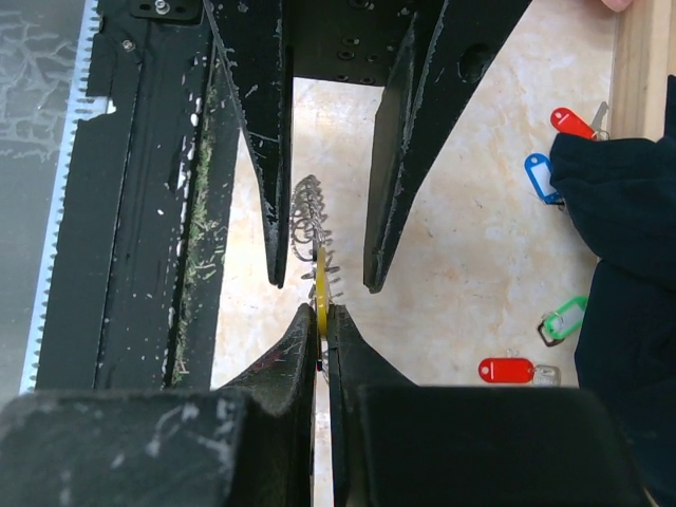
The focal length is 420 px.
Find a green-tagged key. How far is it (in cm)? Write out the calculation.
Location: (562, 322)
Opposite edges: (557, 309), (573, 330)
Size in pixels = √((573 − 557)² + (330 − 309)²) = 26 px
Real size ≈ 2.3 cm
Distance from the camera = focal length × real size / size in pixels = 420 × 2.3 / 26 = 37.2 cm
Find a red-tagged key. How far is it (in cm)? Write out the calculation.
Location: (496, 370)
Opposite edges: (479, 370), (533, 370)
Size in pixels = 533 − 479 = 54 px
Real size ≈ 4.8 cm
Distance from the camera = focal length × real size / size in pixels = 420 × 4.8 / 54 = 37.3 cm
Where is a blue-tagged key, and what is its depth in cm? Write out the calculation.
Location: (539, 168)
Opposite edges: (533, 153), (550, 203)
Size in pixels = √((550 − 533)² + (203 − 153)²) = 53 px
Real size ≈ 5.0 cm
Distance from the camera = focal length × real size / size in pixels = 420 × 5.0 / 53 = 39.6 cm
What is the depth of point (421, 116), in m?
0.108
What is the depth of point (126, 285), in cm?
37.7
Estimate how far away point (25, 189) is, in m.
0.386
